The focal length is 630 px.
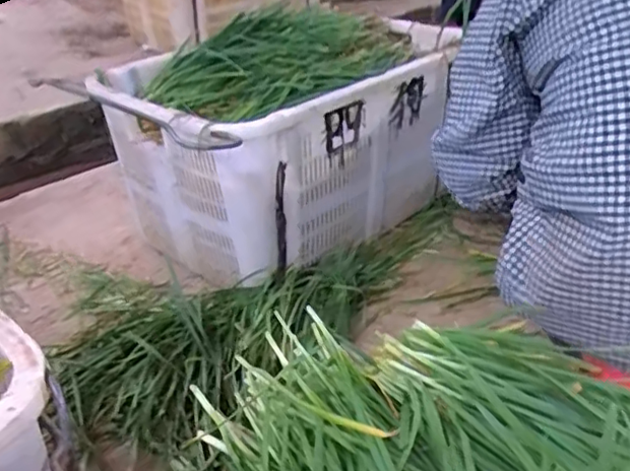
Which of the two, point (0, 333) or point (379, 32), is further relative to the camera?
point (379, 32)

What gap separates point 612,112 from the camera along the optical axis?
23.61 inches

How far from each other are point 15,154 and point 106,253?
0.411 m

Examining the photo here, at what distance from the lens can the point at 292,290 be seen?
1.021 meters

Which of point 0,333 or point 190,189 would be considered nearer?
point 0,333

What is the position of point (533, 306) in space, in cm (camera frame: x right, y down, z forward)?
(24.0, 7.7, 69.6)

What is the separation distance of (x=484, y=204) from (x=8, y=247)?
935mm

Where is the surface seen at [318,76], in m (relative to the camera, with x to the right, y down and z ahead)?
(0.006, -0.284, 1.132)

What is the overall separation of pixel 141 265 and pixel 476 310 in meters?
0.625

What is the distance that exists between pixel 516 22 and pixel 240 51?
0.695 metres

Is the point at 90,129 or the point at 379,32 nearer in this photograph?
the point at 379,32

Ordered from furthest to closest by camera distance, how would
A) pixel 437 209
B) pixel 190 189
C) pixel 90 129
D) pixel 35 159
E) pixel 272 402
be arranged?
1. pixel 90 129
2. pixel 35 159
3. pixel 437 209
4. pixel 190 189
5. pixel 272 402

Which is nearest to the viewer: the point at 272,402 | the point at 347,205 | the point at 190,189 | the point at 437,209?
the point at 272,402

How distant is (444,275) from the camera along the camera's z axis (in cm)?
121.0

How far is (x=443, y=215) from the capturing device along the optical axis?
4.267 ft

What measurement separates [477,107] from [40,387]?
22.80 inches

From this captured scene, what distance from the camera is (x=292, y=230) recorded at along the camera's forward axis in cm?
106.2

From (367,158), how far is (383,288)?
0.236 meters

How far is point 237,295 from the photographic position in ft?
3.349

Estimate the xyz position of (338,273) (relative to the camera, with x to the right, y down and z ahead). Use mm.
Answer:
(40, 64, 1067)

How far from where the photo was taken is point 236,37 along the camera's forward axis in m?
1.305

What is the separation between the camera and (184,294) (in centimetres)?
108.9

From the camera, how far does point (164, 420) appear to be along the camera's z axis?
0.853m
